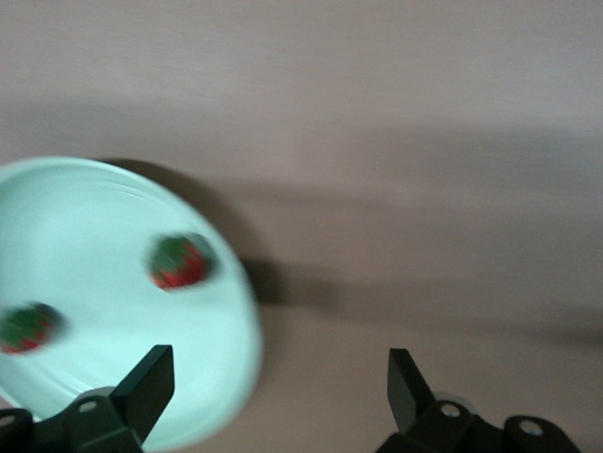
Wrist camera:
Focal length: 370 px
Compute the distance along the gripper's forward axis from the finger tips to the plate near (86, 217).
~2.5 inches.

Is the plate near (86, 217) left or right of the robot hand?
Left.

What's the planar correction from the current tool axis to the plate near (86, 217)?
4.9 inches left, then 2.6 inches up.

